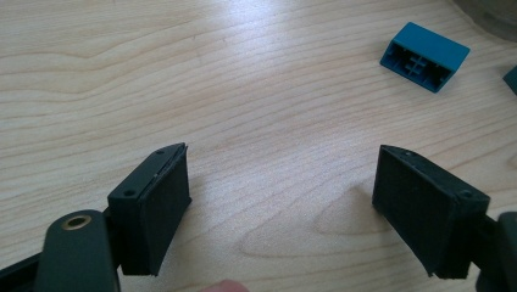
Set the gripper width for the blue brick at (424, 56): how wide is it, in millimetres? Maybe 31 mm.
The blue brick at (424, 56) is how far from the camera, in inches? Roughly 4.8 in from the viewpoint.
